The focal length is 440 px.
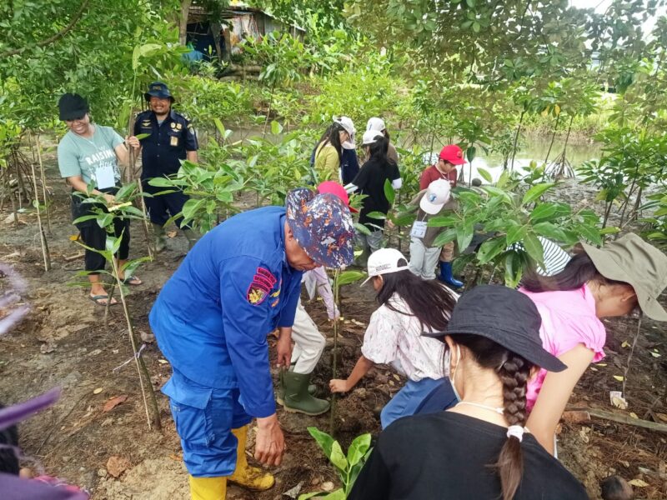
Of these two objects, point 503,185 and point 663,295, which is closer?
point 503,185

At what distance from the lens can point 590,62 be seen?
282 centimetres

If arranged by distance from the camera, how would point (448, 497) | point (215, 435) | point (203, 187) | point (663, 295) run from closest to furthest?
point (448, 497)
point (215, 435)
point (203, 187)
point (663, 295)

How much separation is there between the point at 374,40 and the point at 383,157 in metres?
1.07

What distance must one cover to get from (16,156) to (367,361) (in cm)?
529

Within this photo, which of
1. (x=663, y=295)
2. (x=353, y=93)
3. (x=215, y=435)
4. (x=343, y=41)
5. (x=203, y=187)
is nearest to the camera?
(x=215, y=435)

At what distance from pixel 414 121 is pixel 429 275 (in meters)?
4.57

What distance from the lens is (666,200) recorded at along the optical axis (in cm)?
281

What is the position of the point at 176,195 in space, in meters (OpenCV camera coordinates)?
(-1.54, -0.54, 4.29)

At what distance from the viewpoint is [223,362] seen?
170 centimetres

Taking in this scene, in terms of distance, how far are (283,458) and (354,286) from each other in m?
2.26

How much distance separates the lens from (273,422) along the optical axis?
1617 millimetres

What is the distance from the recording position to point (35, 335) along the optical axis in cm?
325

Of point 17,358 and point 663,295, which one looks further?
point 663,295

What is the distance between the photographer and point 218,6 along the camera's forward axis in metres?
11.2

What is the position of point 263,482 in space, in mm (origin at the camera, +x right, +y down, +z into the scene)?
(-352, 1159, 2184)

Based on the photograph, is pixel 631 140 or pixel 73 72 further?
pixel 631 140

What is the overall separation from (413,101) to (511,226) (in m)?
5.82

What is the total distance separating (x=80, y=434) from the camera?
2.42 meters

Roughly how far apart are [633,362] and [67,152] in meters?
4.56

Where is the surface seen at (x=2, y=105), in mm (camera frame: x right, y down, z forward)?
(-3270, -1431, 4328)

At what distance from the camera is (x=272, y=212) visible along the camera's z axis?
1.67 meters

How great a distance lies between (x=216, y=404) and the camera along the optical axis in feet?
5.65
